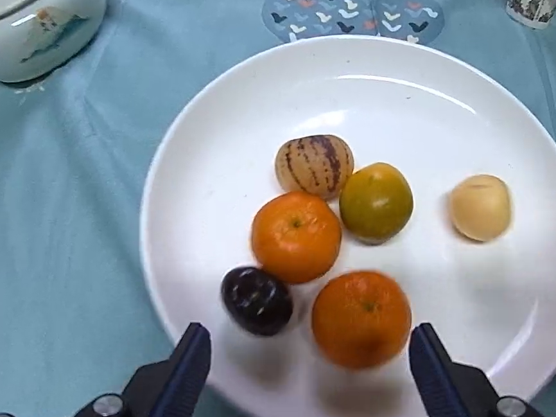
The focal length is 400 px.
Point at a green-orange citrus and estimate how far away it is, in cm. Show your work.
Position in the image: (376, 202)
Edge pixels: (347, 231), (403, 175)
Size in pixels = sqrt((403 - 347)^2 + (231 - 175)^2) = 79 px
Real size: about 4.0 cm
Distance = focal length * real size / size in pixels = 400 * 4.0 / 79 = 20.3 cm
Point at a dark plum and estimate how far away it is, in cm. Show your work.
Position in the image: (257, 302)
Edge pixels: (221, 282), (290, 320)
Size in pixels = sqrt((290 - 221)^2 + (320 - 282)^2) = 79 px
Real size: about 3.5 cm
Distance = focal length * real size / size in pixels = 400 * 3.5 / 79 = 17.7 cm
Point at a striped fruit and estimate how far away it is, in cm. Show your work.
Position in the image: (315, 164)
Edge pixels: (275, 154), (352, 174)
Size in pixels = sqrt((352 - 275)^2 + (174 - 154)^2) = 80 px
Real size: about 4.1 cm
Distance = focal length * real size / size in pixels = 400 * 4.1 / 80 = 20.5 cm
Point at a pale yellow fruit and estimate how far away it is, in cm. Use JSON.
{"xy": [480, 207], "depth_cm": 20.2}
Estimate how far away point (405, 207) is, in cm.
19.6
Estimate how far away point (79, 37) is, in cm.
26.8
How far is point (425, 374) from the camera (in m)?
0.10
